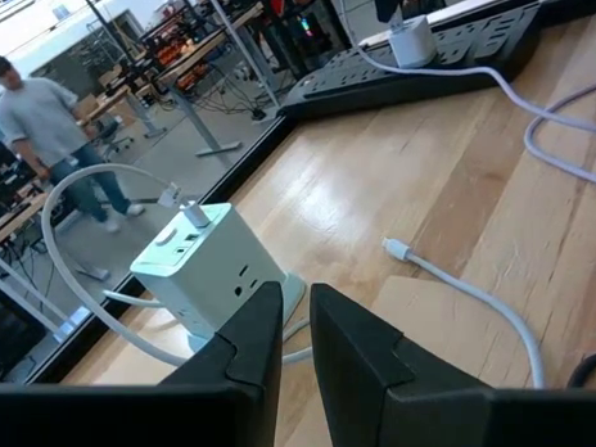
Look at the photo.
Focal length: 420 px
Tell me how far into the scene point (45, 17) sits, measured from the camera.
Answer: About 386.9 centimeters
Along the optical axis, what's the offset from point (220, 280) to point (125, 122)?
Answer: About 402.5 centimeters
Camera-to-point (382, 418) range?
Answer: About 6.4 centimeters
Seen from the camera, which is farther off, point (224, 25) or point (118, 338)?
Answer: Point (224, 25)
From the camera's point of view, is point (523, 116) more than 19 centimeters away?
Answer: Yes
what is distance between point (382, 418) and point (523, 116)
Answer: About 33.4 centimeters
